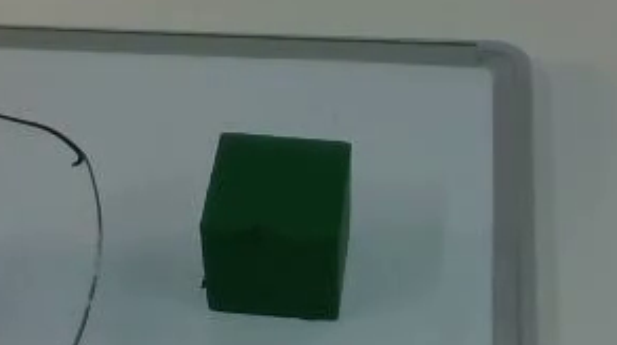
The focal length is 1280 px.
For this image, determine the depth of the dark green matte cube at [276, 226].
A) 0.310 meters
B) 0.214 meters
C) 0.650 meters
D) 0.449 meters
D
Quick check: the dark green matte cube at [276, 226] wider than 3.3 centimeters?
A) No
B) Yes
B
